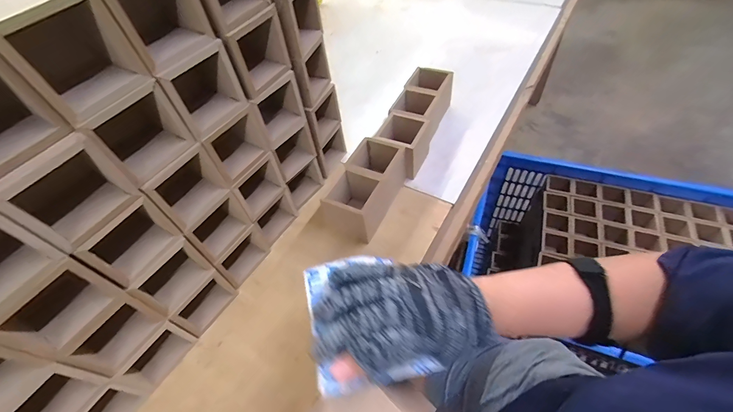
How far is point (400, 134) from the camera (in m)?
0.452
